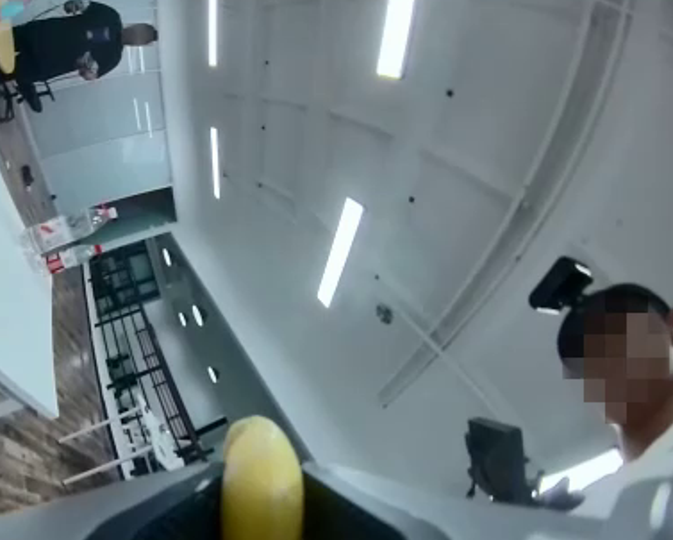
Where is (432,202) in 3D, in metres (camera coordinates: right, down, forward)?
(0.918, -0.640, 2.678)

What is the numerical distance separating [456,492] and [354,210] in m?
3.36

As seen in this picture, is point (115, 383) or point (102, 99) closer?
point (115, 383)

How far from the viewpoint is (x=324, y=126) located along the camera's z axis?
340.1 cm

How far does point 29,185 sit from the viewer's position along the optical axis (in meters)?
2.05

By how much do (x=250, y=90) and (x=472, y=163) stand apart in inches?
143.56

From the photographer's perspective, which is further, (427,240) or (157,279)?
(157,279)

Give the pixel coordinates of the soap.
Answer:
[261, 503]

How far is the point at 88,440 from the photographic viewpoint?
139.0 centimetres

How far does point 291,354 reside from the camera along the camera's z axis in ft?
12.47

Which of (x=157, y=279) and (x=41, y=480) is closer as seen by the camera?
(x=41, y=480)

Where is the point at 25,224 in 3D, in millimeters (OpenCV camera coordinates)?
(-3259, -758, 1756)

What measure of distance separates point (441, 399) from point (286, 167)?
12.418 ft

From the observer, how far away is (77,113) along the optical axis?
283.1 cm

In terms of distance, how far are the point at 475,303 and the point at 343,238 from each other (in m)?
1.22

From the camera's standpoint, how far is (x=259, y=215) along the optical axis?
198.40 inches

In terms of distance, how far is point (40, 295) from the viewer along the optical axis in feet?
1.55

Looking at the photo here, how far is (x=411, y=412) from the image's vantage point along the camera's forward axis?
121.64 inches
